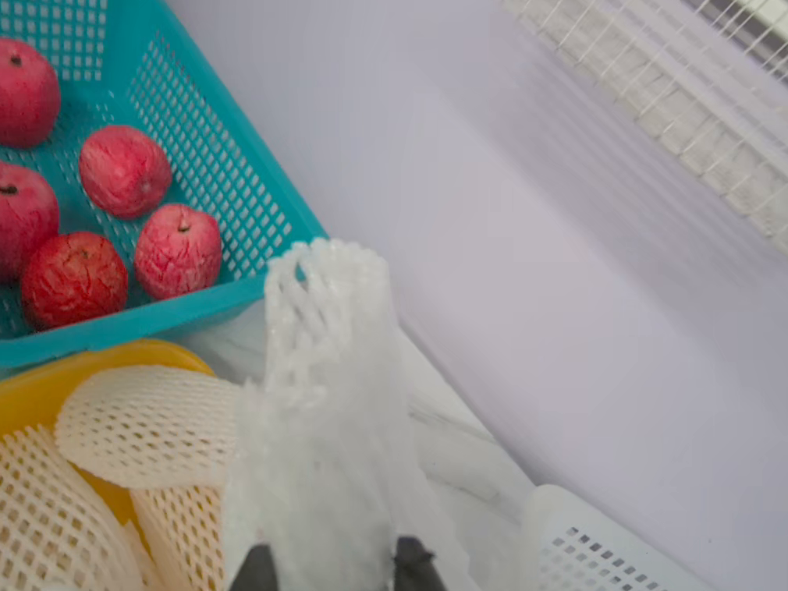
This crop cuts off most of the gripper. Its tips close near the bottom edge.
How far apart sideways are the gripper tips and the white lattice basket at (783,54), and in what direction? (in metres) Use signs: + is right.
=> 0.283
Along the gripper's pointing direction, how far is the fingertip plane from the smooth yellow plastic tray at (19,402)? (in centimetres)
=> 16.3
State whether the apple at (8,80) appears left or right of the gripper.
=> left
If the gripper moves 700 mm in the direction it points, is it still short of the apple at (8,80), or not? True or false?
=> false
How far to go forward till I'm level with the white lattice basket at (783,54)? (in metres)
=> 0.291
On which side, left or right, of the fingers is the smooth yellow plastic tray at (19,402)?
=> left
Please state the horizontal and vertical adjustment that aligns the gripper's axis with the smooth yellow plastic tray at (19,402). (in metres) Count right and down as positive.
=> -0.172, 0.101
